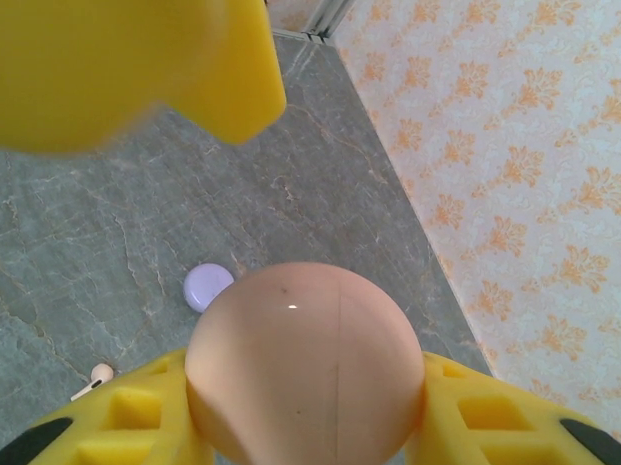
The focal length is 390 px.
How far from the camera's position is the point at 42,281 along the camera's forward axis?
0.318 metres

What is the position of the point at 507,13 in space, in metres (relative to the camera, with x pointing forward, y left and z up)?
(0.493, -0.253, 0.281)

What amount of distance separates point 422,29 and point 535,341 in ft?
1.573

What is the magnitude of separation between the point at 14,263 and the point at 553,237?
1.861 ft

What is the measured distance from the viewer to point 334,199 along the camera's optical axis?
530 millimetres

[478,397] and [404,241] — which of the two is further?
[404,241]

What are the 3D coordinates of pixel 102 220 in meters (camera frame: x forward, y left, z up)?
(0.364, 0.194, 0.011)

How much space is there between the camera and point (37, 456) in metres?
0.055

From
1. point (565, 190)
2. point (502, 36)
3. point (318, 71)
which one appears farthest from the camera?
point (318, 71)

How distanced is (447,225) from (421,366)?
1.815ft

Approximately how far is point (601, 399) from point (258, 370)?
1.820ft

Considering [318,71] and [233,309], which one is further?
[318,71]

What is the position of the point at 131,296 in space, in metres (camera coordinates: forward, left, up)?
(0.348, 0.159, -0.057)

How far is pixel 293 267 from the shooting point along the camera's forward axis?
0.257ft

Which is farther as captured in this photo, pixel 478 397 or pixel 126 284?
pixel 126 284

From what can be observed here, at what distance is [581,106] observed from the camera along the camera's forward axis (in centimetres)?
44.2

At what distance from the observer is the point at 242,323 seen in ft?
0.239

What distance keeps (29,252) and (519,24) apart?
592 millimetres

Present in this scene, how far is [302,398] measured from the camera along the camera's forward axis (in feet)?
0.237

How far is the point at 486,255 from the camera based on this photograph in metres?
0.552

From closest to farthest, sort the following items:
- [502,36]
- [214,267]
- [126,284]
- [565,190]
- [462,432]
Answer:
[462,432] → [126,284] → [214,267] → [565,190] → [502,36]

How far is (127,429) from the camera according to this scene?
0.224 ft

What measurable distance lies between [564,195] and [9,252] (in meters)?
0.575
